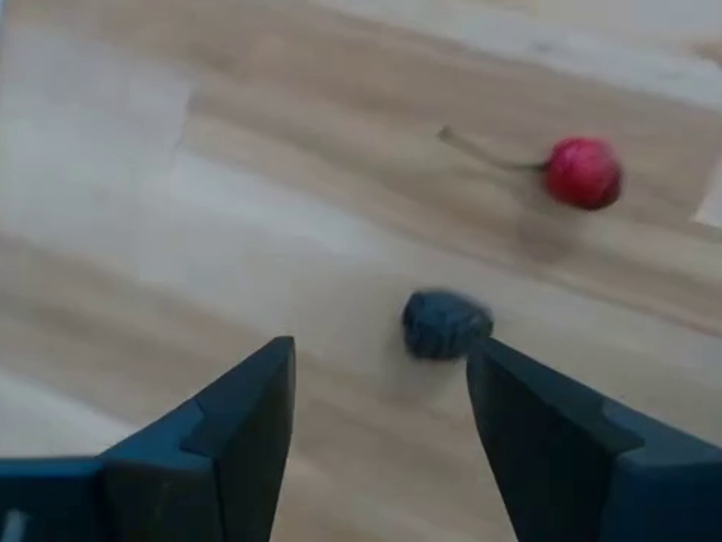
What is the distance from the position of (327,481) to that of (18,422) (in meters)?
0.13

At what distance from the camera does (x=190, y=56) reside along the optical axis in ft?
0.57

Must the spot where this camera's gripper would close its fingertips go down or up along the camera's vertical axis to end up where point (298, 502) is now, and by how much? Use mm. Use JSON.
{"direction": "down", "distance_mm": 66}

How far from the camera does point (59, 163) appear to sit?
0.18 m

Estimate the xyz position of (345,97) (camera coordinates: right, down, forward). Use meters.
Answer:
(-0.006, -0.059, 0.167)

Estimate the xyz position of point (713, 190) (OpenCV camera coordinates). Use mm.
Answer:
(110, -25, 158)

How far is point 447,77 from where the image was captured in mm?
163

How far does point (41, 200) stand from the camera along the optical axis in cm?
18.7

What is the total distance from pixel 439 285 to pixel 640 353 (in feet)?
0.22

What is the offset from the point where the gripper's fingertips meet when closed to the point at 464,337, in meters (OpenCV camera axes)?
(0.027, 0.002, 0.046)

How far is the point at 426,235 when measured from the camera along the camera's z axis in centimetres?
16.9

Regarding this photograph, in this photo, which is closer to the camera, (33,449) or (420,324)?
(420,324)

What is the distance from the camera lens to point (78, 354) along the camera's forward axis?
18.8 centimetres

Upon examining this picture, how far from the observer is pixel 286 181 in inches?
6.75

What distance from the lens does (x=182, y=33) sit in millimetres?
173

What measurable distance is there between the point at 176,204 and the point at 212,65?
0.168 ft

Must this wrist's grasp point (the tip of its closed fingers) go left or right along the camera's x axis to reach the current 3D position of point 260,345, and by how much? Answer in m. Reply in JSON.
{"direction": "left", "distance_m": 0.042}

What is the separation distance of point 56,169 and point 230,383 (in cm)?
15.4

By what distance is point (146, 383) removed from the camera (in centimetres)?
18.5

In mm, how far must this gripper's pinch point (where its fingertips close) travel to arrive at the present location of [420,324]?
48

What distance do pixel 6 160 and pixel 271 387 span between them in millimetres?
178

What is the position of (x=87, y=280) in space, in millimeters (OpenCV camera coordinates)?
(-107, 4, 186)

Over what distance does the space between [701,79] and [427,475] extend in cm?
15.6

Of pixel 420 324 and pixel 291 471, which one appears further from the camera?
pixel 291 471

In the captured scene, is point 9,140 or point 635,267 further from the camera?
point 9,140
